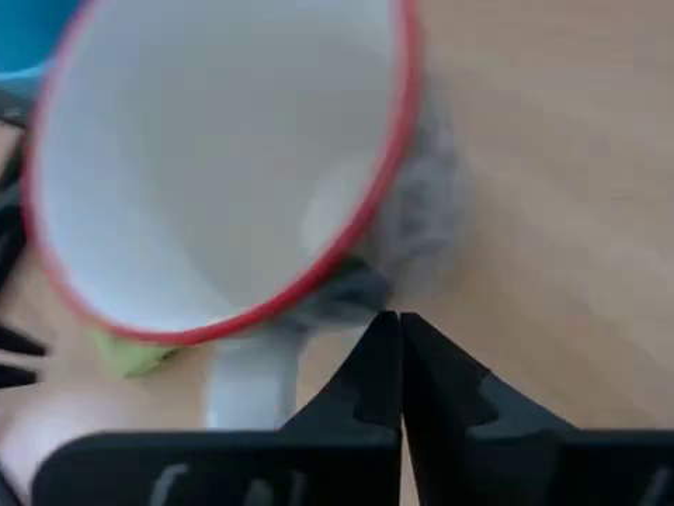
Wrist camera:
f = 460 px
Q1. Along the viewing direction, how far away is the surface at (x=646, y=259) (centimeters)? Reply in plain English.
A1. From the viewpoint of this photo, the surface at (x=646, y=259) is 13.5 cm away.

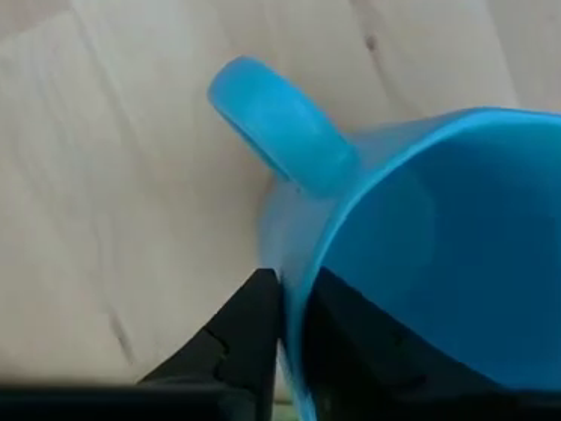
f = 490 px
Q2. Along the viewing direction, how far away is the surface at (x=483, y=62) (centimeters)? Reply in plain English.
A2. From the viewpoint of this photo, the surface at (x=483, y=62) is 19.1 cm away.

